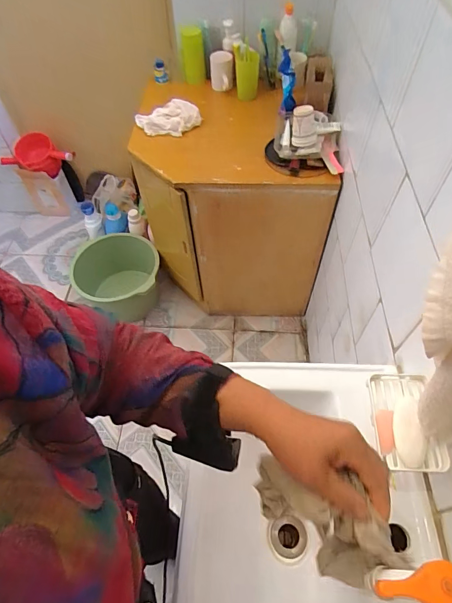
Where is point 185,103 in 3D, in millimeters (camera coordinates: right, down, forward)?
(-139, -681, 1267)

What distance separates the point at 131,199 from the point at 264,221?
3.231 ft

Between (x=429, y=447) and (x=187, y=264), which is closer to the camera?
(x=429, y=447)

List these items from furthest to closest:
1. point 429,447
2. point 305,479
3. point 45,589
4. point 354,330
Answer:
point 354,330 > point 429,447 > point 305,479 > point 45,589

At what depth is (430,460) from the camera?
0.465 metres

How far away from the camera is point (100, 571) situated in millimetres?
268

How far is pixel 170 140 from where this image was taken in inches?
48.88

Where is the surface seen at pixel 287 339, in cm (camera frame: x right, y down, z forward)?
(26.5, 16.3, 157.2)

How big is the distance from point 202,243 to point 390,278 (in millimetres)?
643

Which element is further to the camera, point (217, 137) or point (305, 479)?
point (217, 137)

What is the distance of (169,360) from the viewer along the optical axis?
1.226 feet

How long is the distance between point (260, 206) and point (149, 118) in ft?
1.633

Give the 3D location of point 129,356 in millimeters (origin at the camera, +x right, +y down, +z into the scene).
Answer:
(-98, 55, 370)

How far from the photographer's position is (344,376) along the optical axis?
2.075 ft

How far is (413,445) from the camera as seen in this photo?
466 millimetres

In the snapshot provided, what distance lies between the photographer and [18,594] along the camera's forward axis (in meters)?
0.214

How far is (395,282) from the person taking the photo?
885 millimetres

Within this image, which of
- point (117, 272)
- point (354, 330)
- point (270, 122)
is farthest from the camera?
point (117, 272)

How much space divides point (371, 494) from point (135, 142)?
1.265 metres

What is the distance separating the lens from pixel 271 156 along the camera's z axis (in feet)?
3.624

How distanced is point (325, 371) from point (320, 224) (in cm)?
65.0

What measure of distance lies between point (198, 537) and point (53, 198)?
6.047 ft

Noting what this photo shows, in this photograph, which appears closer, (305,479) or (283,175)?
(305,479)
